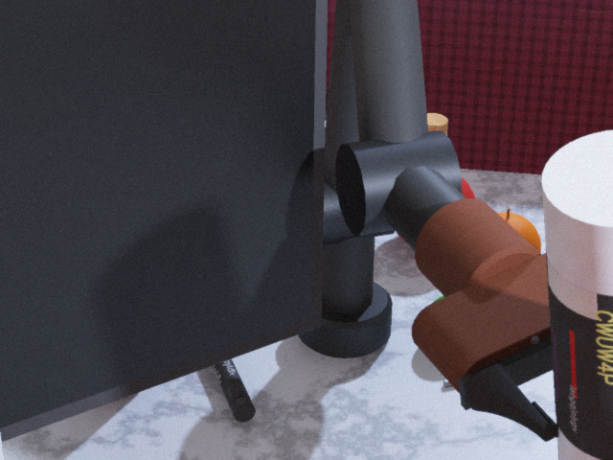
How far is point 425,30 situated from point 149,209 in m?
0.839

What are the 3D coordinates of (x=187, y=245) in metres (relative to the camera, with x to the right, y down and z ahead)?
(-0.075, 0.010, 0.970)

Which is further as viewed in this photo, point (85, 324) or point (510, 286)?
point (85, 324)

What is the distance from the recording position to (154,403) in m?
1.186

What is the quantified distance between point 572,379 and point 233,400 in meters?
0.457

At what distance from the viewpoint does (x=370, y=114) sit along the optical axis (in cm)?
98.0

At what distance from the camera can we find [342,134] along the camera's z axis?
3.732 ft

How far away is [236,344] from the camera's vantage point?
40.68 inches

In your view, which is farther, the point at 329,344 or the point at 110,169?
the point at 329,344

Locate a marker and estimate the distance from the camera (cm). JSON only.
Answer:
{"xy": [234, 391], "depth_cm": 117.3}

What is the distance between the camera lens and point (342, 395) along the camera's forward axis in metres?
1.198

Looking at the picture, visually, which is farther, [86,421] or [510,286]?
[86,421]

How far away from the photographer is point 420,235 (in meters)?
0.911

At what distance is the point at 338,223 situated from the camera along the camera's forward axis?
1.176 m

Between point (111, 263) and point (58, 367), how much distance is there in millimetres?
75

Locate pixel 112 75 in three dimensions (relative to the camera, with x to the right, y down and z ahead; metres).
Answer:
(-0.111, -0.089, 0.882)

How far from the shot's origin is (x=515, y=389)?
0.809 metres

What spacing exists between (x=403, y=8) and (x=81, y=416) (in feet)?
1.335
